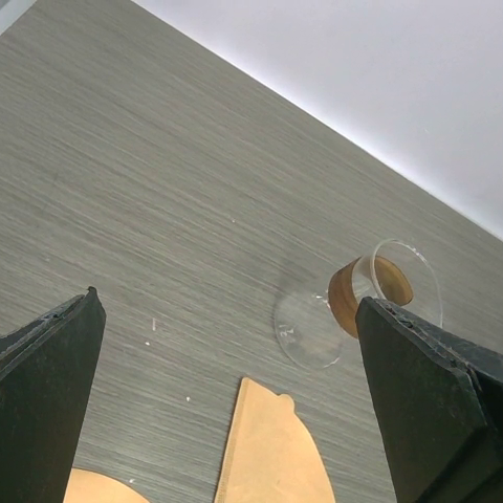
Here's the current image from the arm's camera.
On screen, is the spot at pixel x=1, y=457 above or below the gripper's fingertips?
below
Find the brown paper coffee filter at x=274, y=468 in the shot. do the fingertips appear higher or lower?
higher
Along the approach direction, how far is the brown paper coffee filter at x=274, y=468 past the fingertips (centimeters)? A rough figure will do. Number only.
2
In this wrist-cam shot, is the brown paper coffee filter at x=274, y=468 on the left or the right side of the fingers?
right
